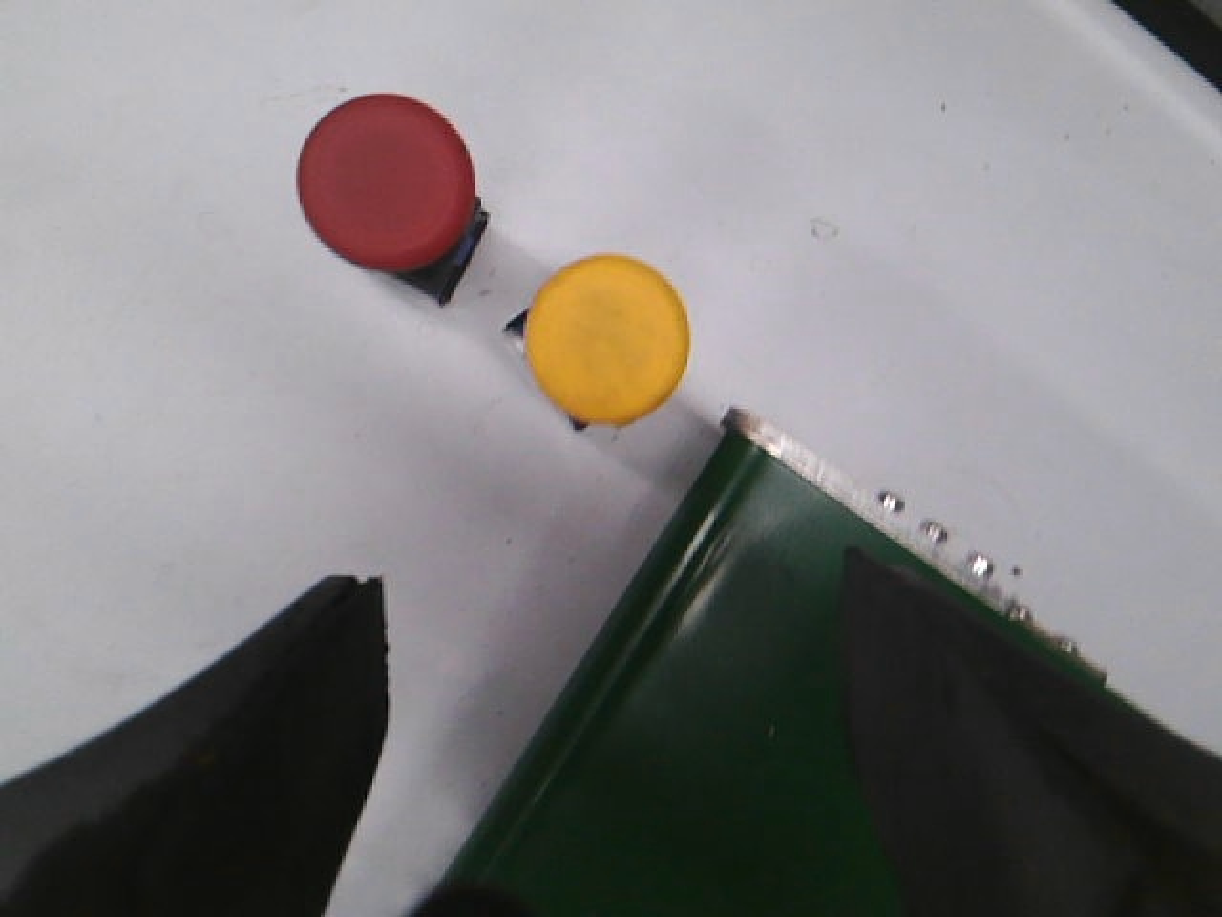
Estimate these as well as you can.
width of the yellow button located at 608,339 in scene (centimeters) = 3.8
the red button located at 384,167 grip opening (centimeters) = 3.8
